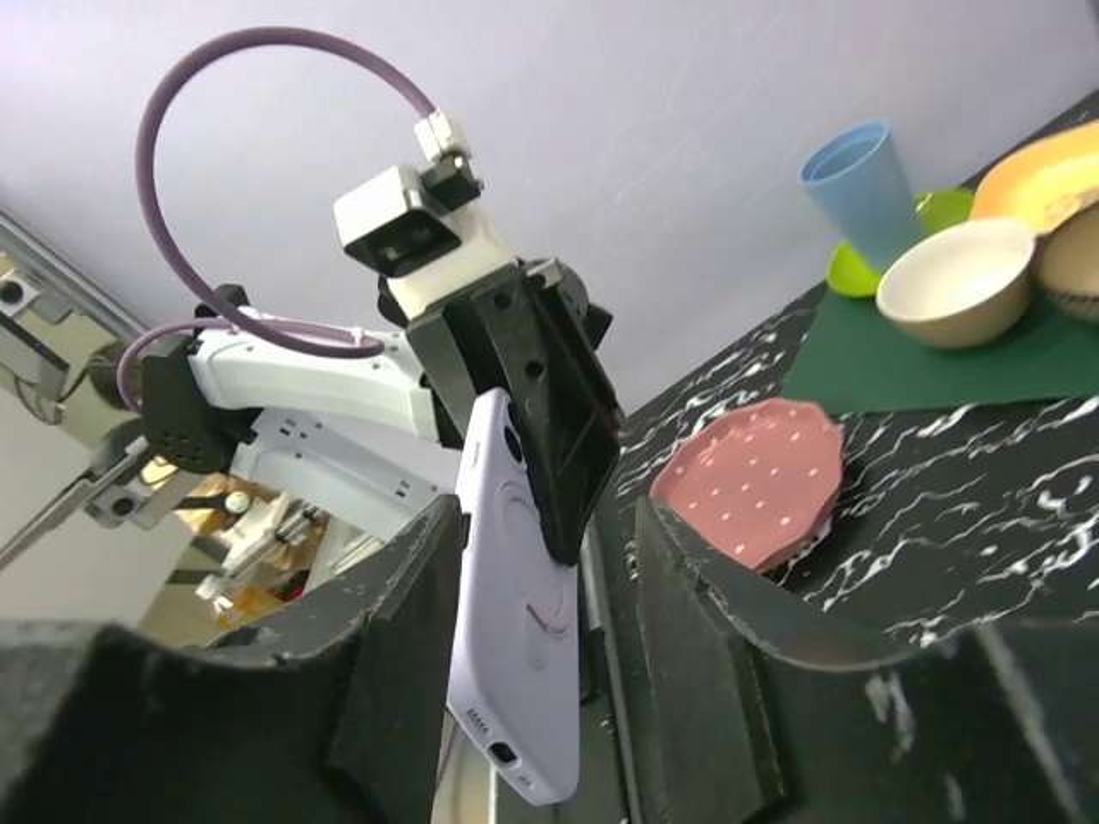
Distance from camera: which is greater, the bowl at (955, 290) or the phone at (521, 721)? bowl
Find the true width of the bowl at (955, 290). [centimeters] 11.2
